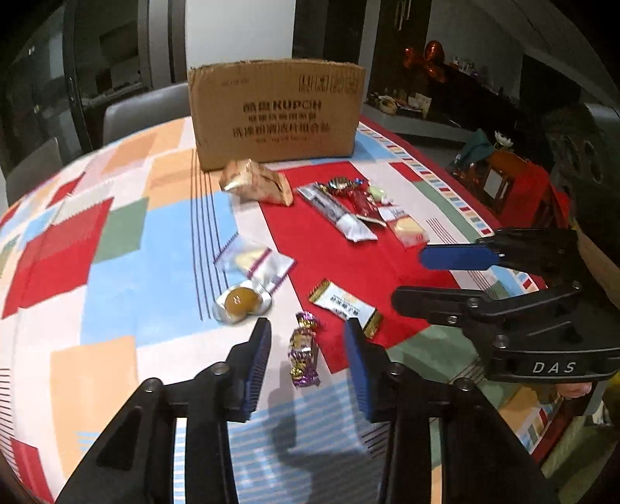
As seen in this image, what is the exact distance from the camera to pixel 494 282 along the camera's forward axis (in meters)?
0.216

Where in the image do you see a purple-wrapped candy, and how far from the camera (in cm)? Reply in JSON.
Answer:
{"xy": [304, 355], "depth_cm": 14.4}

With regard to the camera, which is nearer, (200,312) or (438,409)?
(438,409)

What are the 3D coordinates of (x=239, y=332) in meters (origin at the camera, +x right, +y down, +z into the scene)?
(-0.051, 0.052, 0.168)

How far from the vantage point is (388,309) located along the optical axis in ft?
0.621

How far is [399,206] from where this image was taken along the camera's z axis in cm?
27.4

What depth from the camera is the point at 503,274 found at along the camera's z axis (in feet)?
0.739

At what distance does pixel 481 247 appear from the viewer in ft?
0.410

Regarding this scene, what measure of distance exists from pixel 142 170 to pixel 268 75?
0.272 m

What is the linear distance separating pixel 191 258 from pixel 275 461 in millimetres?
186

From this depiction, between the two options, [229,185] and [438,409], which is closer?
[438,409]

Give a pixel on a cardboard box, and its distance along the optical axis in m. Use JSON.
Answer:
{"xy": [277, 113], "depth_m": 0.265}

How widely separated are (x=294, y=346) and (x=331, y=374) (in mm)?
36

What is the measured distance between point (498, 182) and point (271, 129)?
1.960ft

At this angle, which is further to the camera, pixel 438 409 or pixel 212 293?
pixel 212 293

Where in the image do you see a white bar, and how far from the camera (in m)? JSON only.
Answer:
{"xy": [339, 213], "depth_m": 0.240}

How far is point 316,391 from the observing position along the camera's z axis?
14.6 centimetres

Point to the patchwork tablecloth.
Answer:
(97,240)

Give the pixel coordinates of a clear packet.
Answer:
(254,264)

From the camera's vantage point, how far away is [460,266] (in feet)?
0.462

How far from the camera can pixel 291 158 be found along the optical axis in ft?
1.083

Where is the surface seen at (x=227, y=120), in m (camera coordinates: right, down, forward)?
(-0.103, -0.183, 0.254)

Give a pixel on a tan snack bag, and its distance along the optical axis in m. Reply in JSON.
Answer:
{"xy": [258, 186], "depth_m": 0.243}
